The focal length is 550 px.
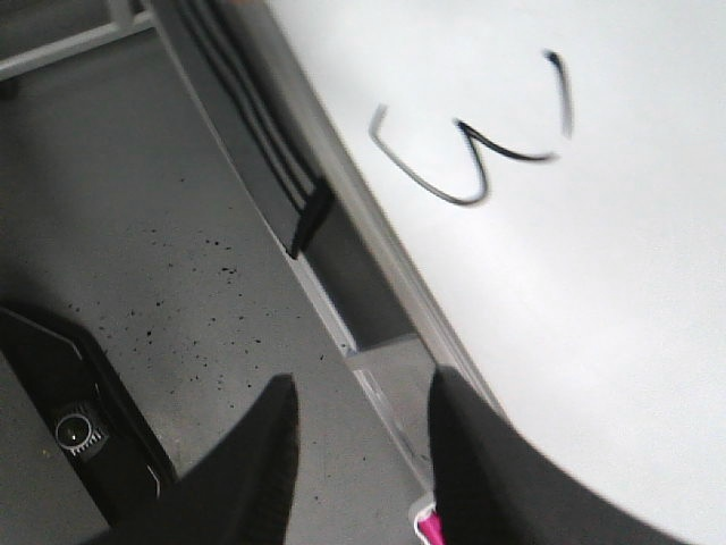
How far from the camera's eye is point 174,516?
6.7 cm

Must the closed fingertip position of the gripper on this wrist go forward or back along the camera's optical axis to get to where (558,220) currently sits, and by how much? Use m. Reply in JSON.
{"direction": "forward", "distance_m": 0.127}

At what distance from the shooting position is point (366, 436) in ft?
3.572

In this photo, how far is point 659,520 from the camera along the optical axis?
0.256 metres

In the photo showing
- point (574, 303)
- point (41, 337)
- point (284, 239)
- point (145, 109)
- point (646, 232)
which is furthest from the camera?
point (145, 109)

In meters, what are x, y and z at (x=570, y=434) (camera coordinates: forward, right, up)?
(0.271, 0.098, -0.084)

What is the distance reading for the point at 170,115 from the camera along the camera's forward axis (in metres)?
1.139

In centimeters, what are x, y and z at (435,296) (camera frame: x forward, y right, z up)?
(29.5, 3.6, -1.9)

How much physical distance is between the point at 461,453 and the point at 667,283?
16.8cm

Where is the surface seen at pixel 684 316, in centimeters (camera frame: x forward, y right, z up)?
(22.6, 12.8, -2.2)

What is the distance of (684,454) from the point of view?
241 millimetres

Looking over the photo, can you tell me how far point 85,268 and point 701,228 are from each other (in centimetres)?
105.2

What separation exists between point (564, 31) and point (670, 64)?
0.042 m

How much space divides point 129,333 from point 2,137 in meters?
0.445

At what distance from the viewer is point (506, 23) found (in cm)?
23.6

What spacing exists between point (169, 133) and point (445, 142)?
990mm

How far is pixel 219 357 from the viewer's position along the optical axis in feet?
3.467

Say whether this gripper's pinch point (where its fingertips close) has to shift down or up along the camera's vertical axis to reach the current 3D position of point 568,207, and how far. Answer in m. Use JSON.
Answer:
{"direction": "up", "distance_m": 0.055}

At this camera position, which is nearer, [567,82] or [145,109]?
[567,82]

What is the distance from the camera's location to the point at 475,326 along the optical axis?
285 mm

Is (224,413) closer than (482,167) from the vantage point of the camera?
No

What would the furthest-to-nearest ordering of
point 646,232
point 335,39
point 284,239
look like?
point 284,239 > point 335,39 > point 646,232

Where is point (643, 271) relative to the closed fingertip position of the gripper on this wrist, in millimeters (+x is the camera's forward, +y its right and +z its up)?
(113, 113, 27)

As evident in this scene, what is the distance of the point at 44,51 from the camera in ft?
3.441

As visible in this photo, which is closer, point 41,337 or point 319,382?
point 41,337

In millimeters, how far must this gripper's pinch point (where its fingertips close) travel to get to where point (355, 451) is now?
1018

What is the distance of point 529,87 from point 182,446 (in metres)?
0.960
